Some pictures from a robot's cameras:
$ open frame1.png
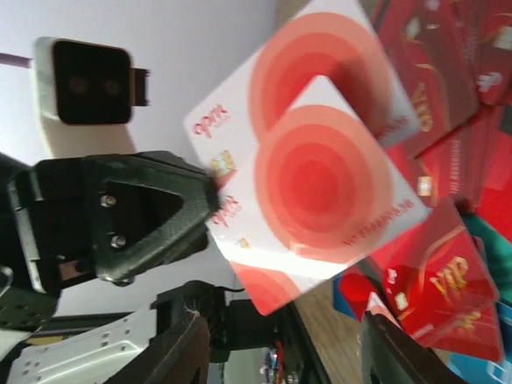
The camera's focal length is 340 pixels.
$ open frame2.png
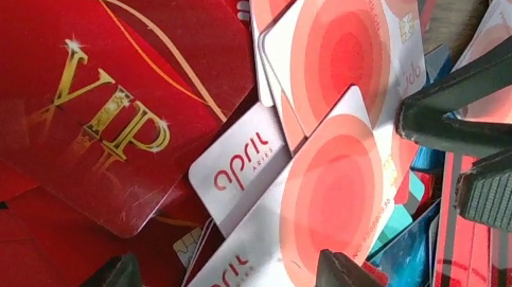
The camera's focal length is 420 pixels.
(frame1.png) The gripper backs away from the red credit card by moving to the left.
